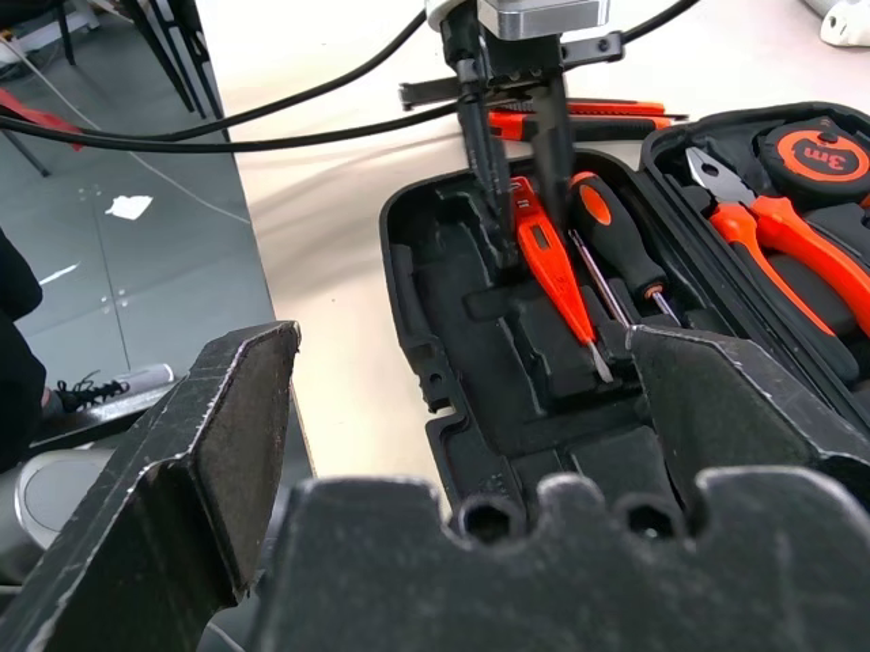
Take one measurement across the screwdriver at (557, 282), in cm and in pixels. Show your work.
Physical span ~ 1.5 cm
Edges: (543, 289), (573, 275)
Span in pixels = sqrt((573 - 543)**2 + (289 - 275)**2) = 33 px
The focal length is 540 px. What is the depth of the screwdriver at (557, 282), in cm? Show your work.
Depth = focal length * physical span / span in pixels = 540 * 1.5 / 33 = 24.5 cm
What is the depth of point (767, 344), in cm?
21.7
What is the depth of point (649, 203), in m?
0.27
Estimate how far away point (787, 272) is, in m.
0.25
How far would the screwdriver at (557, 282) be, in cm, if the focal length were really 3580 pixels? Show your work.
Depth = focal length * physical span / span in pixels = 3580 * 1.5 / 33 = 162.7 cm
